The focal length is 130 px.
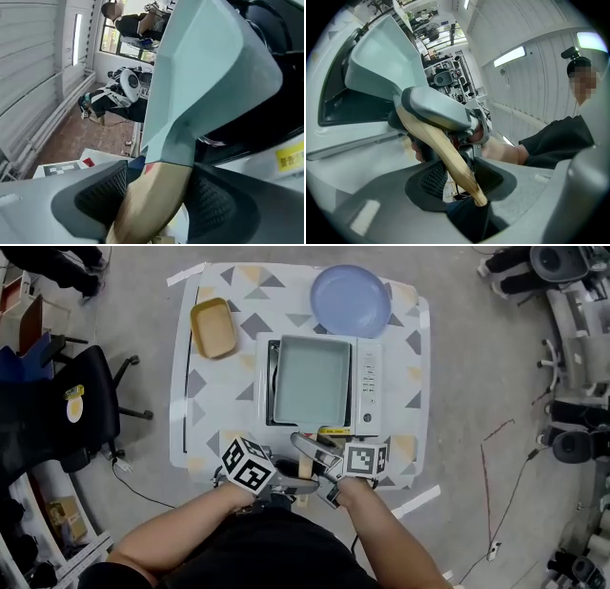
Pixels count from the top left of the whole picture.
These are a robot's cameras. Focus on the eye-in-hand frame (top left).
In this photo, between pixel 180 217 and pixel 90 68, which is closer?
pixel 180 217

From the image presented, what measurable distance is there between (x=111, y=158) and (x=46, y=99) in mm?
2105

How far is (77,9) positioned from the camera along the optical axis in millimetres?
2224

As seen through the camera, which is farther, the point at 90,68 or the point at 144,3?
the point at 90,68

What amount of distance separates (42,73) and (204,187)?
318.2 centimetres

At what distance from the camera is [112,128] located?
10.723ft

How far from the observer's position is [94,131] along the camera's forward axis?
3.033 metres

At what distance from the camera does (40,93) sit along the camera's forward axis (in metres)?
2.253

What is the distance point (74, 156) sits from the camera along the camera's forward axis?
97.41 inches

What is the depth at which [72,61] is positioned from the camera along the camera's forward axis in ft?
8.459

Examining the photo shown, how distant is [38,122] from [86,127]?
1112mm

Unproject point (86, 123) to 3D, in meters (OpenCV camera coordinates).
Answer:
(-1.622, 0.064, 3.132)

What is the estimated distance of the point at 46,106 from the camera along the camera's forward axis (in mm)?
2598

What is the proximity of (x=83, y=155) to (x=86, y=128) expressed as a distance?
1.303 metres

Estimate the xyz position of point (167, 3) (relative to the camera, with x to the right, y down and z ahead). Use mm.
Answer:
(401, -3071, 2606)

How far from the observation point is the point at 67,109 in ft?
9.773

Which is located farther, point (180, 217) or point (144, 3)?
point (144, 3)
